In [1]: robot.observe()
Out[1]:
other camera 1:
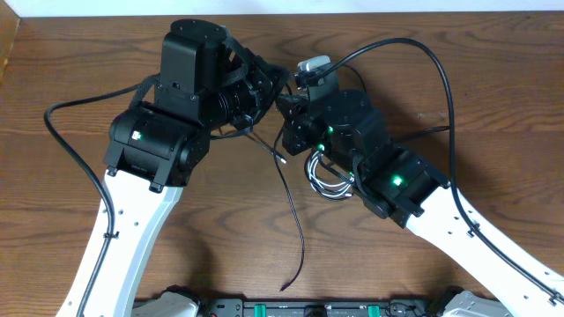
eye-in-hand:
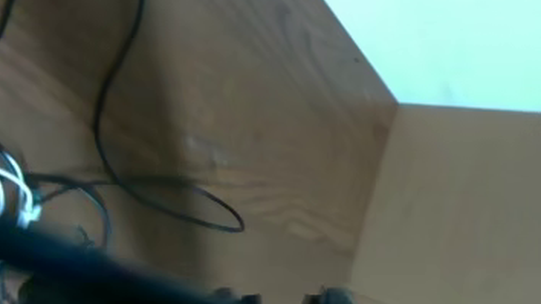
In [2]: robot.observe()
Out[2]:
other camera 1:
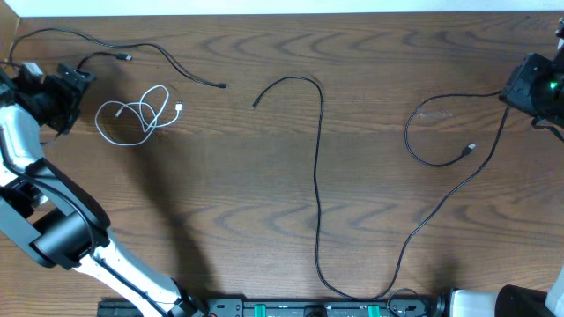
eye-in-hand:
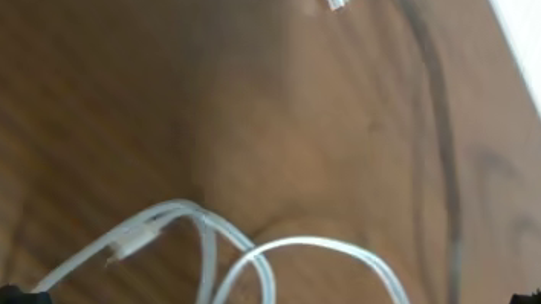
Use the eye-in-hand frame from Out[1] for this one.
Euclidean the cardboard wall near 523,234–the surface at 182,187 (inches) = 23.9
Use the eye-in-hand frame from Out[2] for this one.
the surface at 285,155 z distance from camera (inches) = 10.2
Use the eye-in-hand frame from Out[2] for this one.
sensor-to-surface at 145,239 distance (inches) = 8.4
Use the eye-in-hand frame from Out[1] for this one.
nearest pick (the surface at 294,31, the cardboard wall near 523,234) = surface at 294,31
